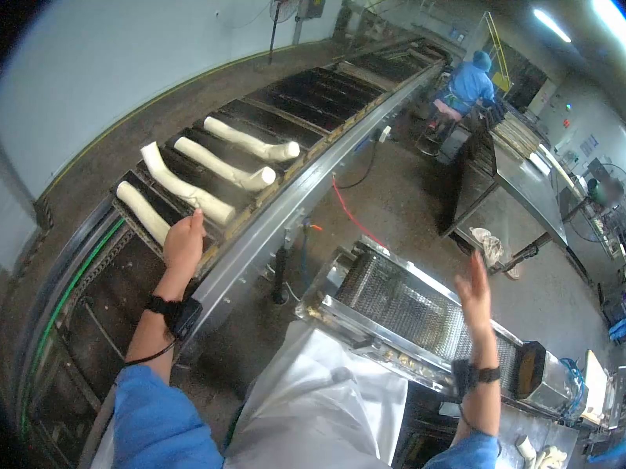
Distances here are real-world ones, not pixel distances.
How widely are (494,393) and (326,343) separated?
1.512ft

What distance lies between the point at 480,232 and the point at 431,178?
0.647 m

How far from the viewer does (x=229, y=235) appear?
50.0 cm

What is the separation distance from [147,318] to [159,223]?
0.243 meters

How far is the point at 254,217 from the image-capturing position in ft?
1.778

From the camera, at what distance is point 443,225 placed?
160.9 cm

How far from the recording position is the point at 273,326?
1283mm

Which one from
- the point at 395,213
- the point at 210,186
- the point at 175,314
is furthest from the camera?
the point at 395,213

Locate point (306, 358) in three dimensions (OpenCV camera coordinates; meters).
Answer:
(-0.019, 0.308, 0.543)

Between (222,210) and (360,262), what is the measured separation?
0.363m

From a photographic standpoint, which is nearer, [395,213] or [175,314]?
[175,314]

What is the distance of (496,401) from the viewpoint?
241 mm

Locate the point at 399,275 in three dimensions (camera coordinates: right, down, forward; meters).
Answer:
(0.229, 0.107, 0.602)

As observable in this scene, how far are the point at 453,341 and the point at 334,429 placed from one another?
1.330 ft

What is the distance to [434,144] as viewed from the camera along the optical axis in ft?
7.293

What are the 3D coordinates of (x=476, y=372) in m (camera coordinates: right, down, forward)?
(0.273, 0.233, 0.286)

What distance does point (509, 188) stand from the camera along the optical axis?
1058mm

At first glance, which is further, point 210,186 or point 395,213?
point 395,213

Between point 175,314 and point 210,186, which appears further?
point 210,186

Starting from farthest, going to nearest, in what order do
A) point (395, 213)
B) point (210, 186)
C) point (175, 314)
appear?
point (395, 213) > point (210, 186) > point (175, 314)

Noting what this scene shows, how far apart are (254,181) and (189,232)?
207 mm

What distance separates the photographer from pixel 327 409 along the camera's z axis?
16.00 inches

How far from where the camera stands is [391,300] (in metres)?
0.566
